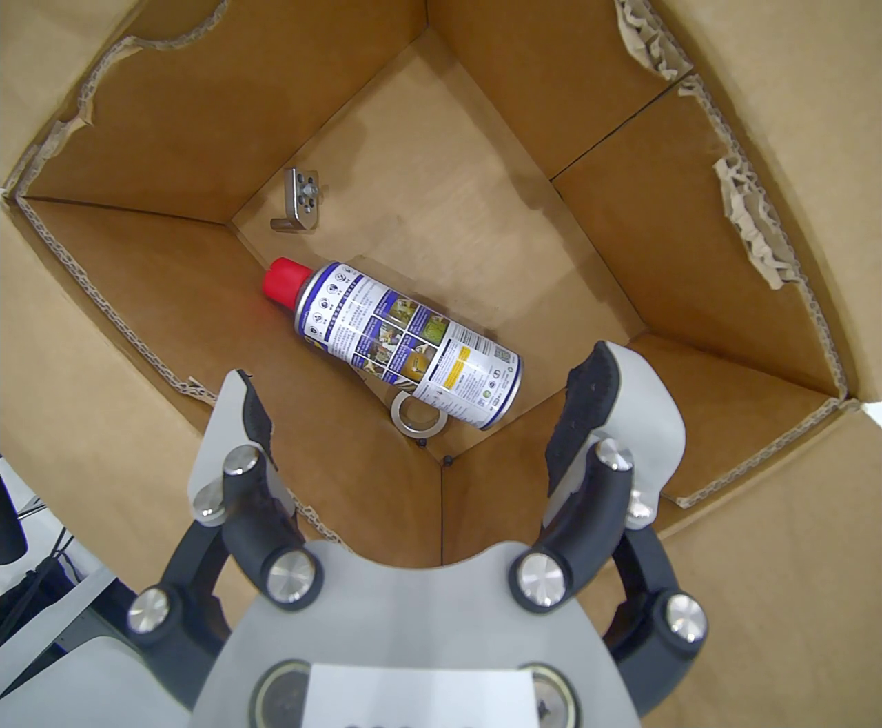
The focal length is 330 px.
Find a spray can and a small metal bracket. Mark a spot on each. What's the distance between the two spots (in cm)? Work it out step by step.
Spray can: at (407, 345), depth ≈ 21.7 cm
Small metal bracket: at (302, 200), depth ≈ 24.0 cm
Offset in the image plane ≈ 13.3 cm
Depth offset = 24.0 − 21.7 = 2.3 cm
Straight-line distance = √(offset in the image plane² + depth offset²) = √(13.3² + 2.3²) = 13.5 cm
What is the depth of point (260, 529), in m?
0.07
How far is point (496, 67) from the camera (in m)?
0.19
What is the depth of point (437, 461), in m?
0.31
